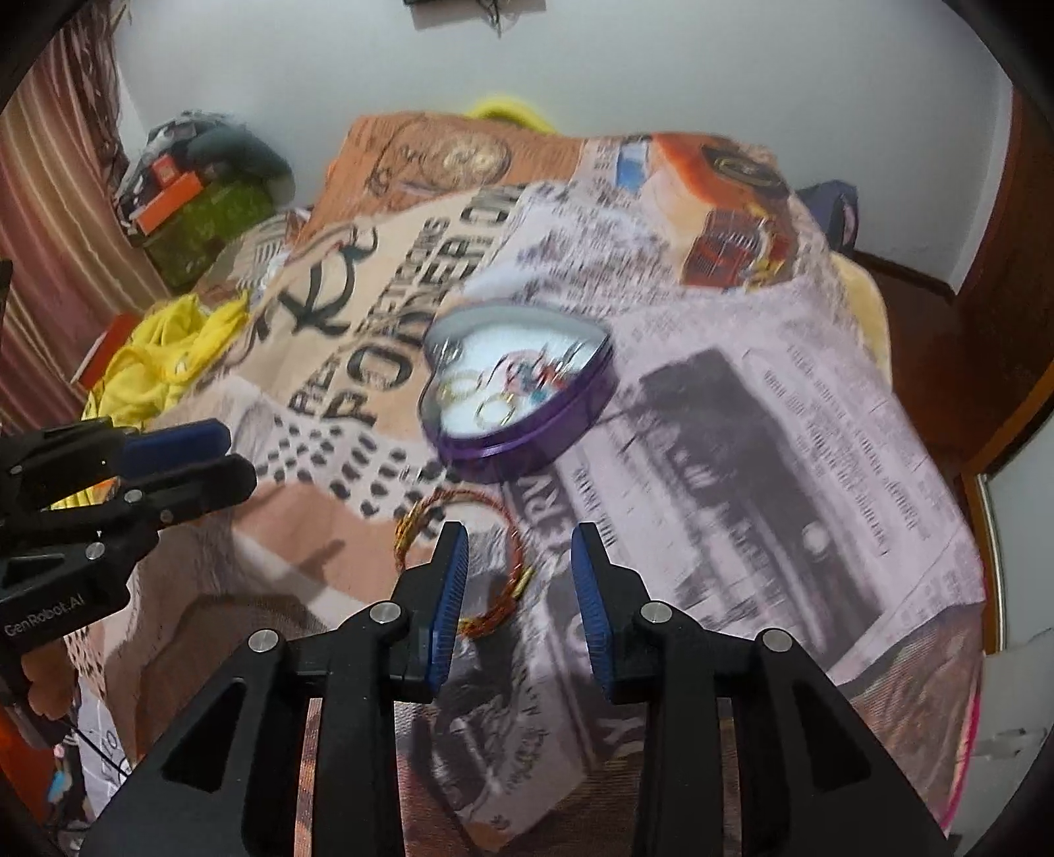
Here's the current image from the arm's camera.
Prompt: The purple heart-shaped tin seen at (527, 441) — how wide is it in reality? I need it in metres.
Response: Something like 0.087 metres.

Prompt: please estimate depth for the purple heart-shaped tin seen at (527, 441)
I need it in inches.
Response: Maybe 6.7 inches.

